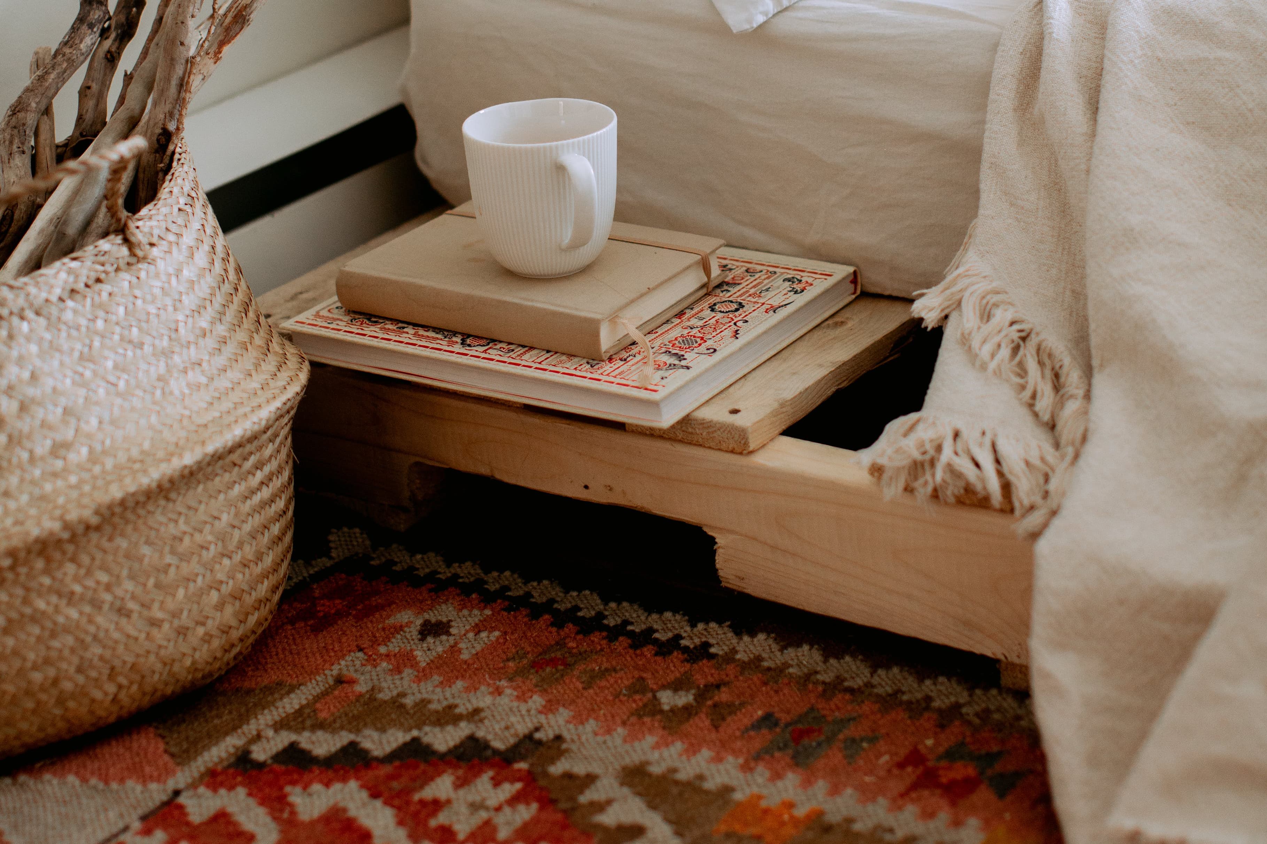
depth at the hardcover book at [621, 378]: 0.86 metres
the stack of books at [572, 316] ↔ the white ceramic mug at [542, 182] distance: 0.07 metres
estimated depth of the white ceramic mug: 0.88 metres
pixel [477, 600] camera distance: 0.96 metres
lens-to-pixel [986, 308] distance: 0.86 metres
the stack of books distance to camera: 0.88 metres
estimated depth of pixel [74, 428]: 0.80 metres
